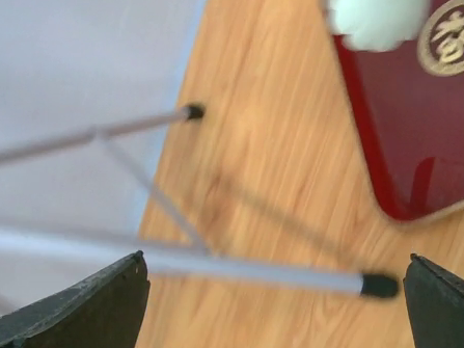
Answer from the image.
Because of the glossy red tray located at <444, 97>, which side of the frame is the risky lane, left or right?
right

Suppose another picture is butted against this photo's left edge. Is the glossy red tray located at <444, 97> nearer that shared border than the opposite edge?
no

